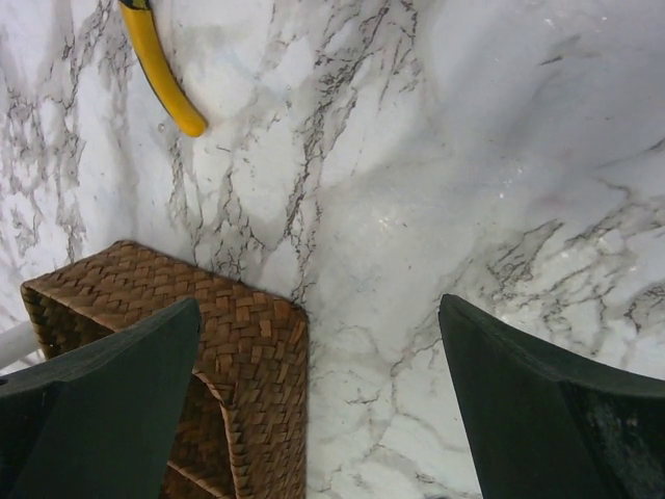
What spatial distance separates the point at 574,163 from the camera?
162mm

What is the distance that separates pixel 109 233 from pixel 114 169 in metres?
0.065

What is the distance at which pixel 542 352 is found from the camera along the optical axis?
8.9 cm

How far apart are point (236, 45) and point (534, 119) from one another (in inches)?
5.99

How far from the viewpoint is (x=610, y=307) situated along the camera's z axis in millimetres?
178

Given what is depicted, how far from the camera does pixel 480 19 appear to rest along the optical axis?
15.8cm

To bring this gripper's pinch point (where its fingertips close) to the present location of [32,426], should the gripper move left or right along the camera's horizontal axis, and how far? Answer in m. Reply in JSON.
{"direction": "left", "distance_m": 0.043}

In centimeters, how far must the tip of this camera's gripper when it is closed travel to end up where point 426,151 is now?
9.1

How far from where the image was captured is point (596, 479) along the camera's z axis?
6.4 cm

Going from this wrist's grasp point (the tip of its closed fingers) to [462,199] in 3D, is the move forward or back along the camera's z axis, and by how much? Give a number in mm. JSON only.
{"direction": "forward", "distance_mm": 40}

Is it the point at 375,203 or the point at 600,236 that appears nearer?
the point at 600,236

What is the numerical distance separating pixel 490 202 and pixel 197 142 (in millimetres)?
177

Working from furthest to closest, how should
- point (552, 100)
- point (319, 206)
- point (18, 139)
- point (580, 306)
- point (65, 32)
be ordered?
point (18, 139) → point (65, 32) → point (319, 206) → point (580, 306) → point (552, 100)

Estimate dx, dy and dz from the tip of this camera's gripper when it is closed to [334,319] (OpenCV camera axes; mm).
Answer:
(5, 24, 111)

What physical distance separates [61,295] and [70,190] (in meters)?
0.131

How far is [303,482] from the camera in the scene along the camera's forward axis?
13.71 inches

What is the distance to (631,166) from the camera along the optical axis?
15.4cm

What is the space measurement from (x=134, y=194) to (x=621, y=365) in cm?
32.2

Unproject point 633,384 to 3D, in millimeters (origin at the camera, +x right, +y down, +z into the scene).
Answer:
(50, 22, 68)

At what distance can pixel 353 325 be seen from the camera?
25.4 cm

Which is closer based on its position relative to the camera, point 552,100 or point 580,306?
point 552,100

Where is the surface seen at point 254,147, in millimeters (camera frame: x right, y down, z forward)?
(-47, -60, 235)

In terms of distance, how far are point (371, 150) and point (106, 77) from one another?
0.643ft

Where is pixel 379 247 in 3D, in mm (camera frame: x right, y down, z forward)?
(24, -2, 222)

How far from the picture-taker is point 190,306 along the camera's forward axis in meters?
0.138

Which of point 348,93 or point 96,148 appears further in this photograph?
point 96,148

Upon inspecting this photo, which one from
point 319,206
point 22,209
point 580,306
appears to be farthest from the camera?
point 22,209
